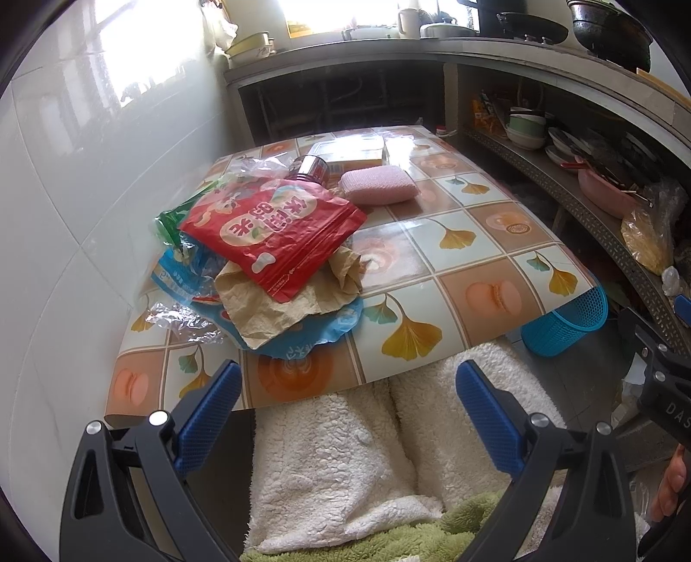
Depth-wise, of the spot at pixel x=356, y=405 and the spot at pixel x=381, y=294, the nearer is the spot at pixel x=356, y=405.
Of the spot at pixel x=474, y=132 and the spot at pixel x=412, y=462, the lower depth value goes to the spot at pixel x=412, y=462.
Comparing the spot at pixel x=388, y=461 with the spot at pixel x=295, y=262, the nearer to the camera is the spot at pixel x=388, y=461.
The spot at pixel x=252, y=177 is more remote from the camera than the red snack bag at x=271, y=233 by 7.4 cm.
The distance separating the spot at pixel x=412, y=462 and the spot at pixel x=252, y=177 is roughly 36.7 cm.
